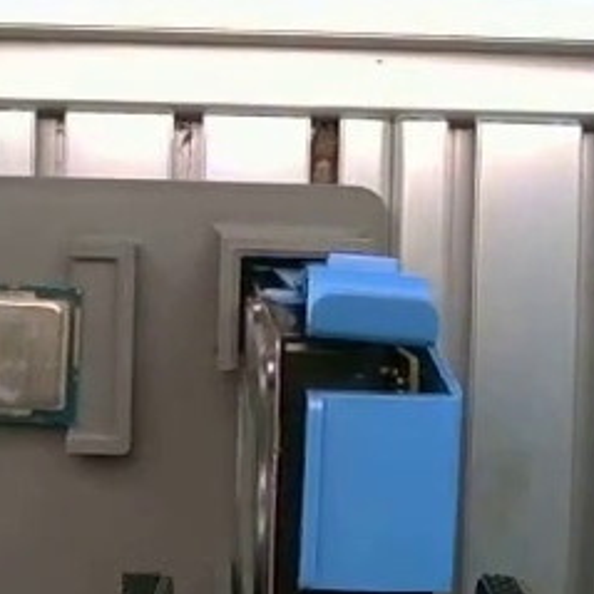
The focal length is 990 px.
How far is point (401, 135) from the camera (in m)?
0.289
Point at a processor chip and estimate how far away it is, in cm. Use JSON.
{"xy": [11, 369], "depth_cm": 26.5}
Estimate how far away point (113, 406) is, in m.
0.270
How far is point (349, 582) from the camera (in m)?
0.128
